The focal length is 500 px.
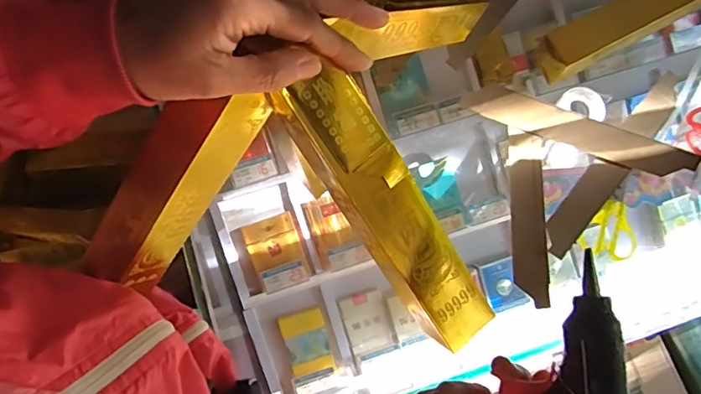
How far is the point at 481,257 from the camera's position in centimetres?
66.2

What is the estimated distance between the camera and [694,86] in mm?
533

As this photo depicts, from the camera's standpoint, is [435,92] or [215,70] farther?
[435,92]

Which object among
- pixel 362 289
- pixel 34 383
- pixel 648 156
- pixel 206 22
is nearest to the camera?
pixel 34 383

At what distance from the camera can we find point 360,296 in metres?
0.64

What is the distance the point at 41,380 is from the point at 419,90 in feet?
1.73

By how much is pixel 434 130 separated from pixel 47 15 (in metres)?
0.48

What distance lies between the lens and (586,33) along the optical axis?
1.651 feet

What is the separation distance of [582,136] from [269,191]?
1.193ft

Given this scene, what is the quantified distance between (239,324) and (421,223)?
38.2 centimetres

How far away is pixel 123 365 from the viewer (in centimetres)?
26.0

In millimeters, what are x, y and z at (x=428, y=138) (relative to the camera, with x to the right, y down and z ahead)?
(103, -76, 649)

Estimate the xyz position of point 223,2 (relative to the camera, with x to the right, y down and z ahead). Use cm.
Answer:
(-6.2, -9.5, 24.4)

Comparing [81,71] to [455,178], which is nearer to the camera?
[81,71]

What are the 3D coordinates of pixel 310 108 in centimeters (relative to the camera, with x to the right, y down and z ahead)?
(-2.3, -5.2, 29.0)

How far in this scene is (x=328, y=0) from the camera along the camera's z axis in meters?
0.28

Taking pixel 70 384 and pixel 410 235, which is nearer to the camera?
pixel 70 384

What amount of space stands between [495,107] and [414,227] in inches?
9.81

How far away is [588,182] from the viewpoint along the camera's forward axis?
508 millimetres

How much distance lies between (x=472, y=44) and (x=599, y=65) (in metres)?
0.22

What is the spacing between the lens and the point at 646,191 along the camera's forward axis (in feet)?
1.66

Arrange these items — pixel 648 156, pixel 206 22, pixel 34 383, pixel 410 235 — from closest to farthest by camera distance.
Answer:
pixel 34 383 → pixel 206 22 → pixel 410 235 → pixel 648 156

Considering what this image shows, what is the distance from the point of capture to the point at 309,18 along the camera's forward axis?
0.868 ft
